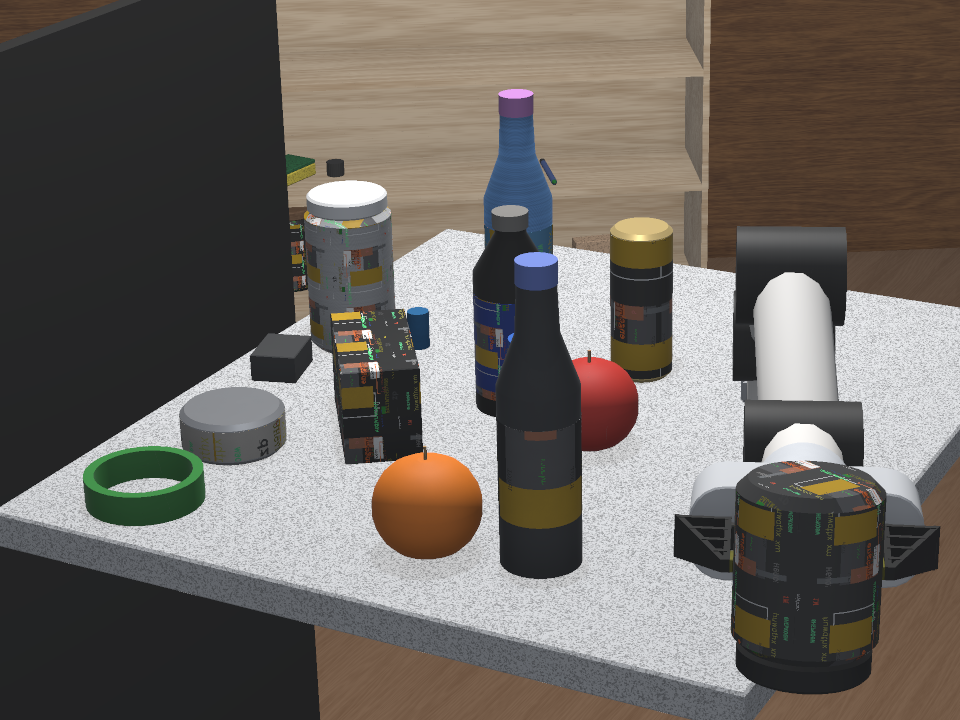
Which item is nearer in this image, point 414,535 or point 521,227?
point 414,535

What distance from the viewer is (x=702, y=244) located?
3.523 m

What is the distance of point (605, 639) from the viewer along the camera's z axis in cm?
151.8

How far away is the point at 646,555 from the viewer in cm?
163.0

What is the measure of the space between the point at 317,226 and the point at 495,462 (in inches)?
11.92

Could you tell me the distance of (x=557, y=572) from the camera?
5.252 ft

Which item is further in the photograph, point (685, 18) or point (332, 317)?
point (685, 18)

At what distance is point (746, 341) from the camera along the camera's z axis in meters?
1.577

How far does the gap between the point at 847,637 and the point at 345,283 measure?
90.3cm

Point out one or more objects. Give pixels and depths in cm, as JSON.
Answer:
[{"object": "cylinder", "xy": [419, 327], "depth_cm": 199.6}, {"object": "block", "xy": [281, 358], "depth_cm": 193.4}]

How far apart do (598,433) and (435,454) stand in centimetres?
18.5

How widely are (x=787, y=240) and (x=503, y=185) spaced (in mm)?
510

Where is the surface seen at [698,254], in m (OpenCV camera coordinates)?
(0.346, -0.167, 3.559)

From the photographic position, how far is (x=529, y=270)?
152.8 cm

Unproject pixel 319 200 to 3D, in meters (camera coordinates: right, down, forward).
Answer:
(-0.140, -0.139, 1.954)

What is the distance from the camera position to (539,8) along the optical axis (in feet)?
11.711

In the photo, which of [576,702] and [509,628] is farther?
[576,702]

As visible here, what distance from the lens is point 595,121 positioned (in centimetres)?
364.6
